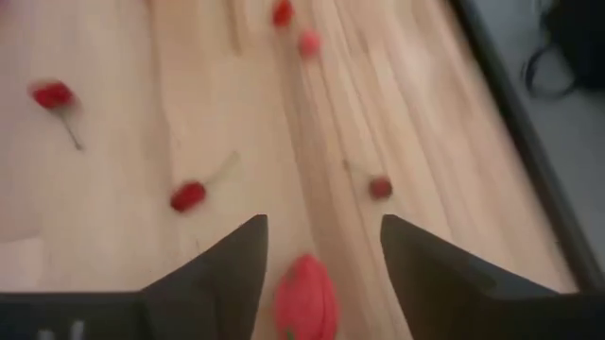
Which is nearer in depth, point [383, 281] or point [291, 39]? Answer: point [383, 281]
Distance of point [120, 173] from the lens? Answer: 24.6 centimeters
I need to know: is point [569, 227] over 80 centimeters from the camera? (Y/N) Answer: N
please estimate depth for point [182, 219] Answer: 24.6 centimeters
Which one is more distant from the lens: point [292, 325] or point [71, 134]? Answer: point [71, 134]
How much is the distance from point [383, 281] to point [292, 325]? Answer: 10.5 centimeters
